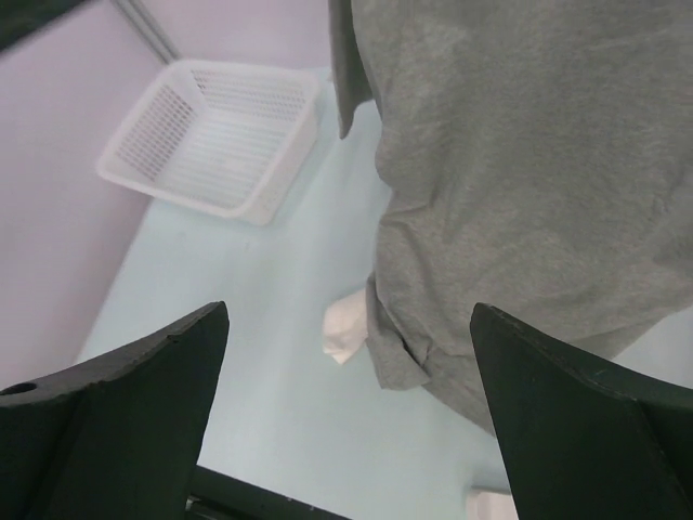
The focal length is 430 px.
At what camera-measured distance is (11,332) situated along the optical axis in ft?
2.077

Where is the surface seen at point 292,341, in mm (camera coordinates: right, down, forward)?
(-80, 107, 578)

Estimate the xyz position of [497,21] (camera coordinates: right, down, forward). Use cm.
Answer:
(11.0, -18.2, 31.6)

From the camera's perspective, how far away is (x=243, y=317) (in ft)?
2.024

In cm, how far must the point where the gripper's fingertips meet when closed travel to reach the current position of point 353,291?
43.2

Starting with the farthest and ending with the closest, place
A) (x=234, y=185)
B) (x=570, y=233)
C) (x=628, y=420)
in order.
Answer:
(x=234, y=185) → (x=570, y=233) → (x=628, y=420)

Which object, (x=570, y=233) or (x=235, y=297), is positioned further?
(x=235, y=297)

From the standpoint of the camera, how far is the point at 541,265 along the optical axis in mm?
465

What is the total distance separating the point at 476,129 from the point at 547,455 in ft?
1.167

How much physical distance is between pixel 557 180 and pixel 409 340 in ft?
0.738

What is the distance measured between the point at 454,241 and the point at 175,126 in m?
0.586

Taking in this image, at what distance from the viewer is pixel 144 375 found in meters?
0.090

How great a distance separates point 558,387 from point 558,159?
0.350 meters

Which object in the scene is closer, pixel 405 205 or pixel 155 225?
pixel 405 205

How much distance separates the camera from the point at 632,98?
308 mm

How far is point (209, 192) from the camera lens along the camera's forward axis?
737mm

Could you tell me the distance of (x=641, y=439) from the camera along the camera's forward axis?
2.41 inches

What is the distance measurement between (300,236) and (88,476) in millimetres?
580

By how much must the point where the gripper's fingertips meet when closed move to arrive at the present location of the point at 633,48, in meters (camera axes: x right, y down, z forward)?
(0.193, -0.163, 0.135)

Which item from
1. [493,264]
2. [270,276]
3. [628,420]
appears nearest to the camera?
[628,420]

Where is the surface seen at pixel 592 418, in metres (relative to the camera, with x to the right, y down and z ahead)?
(0.042, 0.027, 0.073)

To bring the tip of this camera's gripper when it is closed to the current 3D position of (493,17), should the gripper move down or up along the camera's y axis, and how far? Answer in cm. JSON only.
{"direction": "up", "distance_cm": 20.1}

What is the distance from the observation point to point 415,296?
1.644 ft

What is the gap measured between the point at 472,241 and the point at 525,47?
22.4 centimetres

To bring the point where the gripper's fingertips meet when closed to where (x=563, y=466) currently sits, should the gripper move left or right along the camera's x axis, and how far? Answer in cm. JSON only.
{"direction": "right", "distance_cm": 4.4}

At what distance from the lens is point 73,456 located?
6.7cm

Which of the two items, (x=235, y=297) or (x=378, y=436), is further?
(x=235, y=297)
